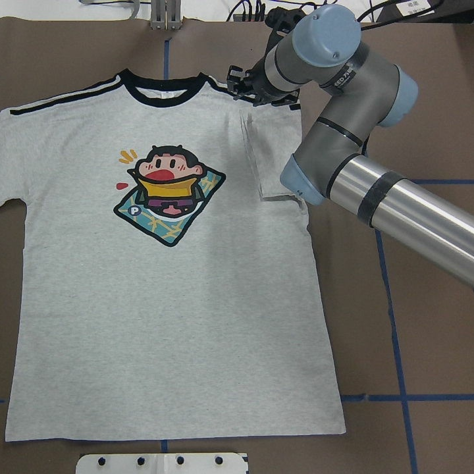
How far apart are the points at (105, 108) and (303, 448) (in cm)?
72.6
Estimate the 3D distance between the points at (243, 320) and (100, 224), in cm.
31.5
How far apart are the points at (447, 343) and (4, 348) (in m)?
0.763
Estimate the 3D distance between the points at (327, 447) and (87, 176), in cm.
63.6
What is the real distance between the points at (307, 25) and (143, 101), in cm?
43.5
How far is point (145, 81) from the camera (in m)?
0.980
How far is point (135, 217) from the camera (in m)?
0.862
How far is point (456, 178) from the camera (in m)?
0.907
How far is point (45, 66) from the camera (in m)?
0.991
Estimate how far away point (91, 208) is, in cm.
87.1
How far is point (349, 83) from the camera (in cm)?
62.8
